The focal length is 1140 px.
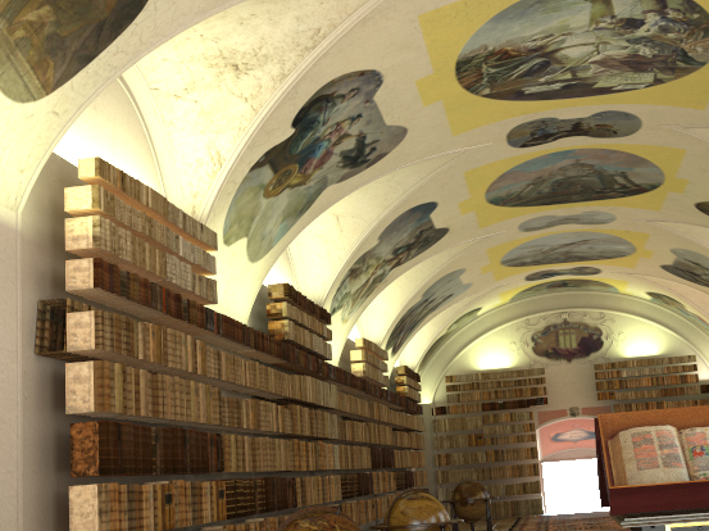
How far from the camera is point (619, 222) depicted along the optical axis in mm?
28005

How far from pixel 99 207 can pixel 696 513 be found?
602 centimetres

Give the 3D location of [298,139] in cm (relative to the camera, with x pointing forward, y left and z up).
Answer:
(1567, 77, 174)

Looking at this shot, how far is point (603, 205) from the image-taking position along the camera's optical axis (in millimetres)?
26356

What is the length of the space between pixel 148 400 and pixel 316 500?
26.9 ft

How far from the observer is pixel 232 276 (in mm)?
16765

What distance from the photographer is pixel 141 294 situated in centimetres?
1174

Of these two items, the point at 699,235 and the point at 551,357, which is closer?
the point at 699,235

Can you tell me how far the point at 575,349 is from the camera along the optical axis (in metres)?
38.9

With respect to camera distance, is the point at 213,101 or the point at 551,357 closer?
the point at 213,101

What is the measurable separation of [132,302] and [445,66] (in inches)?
255

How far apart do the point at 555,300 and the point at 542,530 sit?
13027mm

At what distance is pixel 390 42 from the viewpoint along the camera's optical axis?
14.5m

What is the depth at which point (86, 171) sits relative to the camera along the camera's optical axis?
10850 mm

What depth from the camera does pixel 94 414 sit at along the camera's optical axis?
428 inches

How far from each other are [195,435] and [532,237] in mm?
17955

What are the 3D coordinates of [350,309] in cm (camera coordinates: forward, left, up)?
(2495, 8, -96)

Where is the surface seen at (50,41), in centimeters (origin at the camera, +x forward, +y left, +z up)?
(976, 256, 190)

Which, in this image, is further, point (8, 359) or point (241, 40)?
point (241, 40)

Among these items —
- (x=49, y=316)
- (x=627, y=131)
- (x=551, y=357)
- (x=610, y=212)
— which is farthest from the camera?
(x=551, y=357)

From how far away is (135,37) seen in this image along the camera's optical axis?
425 inches

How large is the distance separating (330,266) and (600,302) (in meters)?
19.0

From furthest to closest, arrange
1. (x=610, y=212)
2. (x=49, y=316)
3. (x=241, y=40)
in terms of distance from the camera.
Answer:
(x=610, y=212) > (x=241, y=40) > (x=49, y=316)
